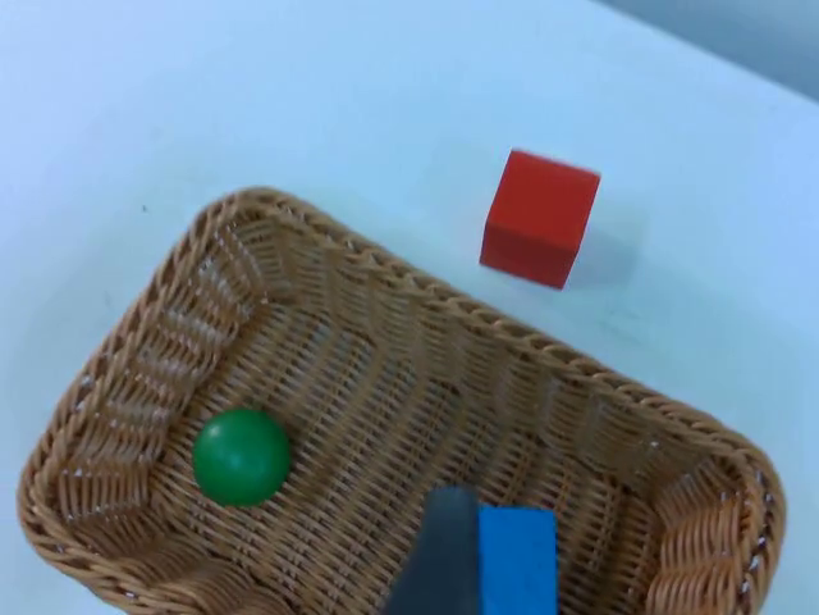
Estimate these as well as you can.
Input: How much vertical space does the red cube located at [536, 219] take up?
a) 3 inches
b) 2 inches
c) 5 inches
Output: b
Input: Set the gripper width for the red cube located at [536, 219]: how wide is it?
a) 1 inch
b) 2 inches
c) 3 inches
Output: b
